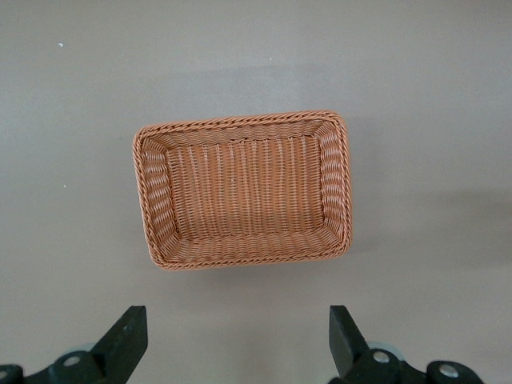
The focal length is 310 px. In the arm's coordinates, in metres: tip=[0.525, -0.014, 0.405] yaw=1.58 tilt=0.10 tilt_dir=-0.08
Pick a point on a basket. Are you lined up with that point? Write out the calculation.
Basket: at (244, 190)
Where the gripper would land: (254, 189)
Error right in the image ≈ -0.019 m
Error up in the image ≈ -0.001 m
Image right, in the arm's axes = (cos(yaw), sin(yaw)) = (cos(1.58), sin(1.58)) = (-0.009, 1.000)
Image up, in the arm's axes = (-sin(yaw), cos(yaw)) = (-1.000, -0.009)
Move = error right * image right + error up * image up = -0.019 * (-0.009, 1.000) + (-0.001) * (-1.000, -0.009) = (0.001, -0.019) m
Target = tip + move = (0.525, -0.014) + (0.001, -0.019) = (0.526, -0.033) m
Length of the move = sqrt(0.001^2 + (-0.019)^2) = 0.019 m
Lined up (within 0.02 m)? 0.019 < 0.02, so yes
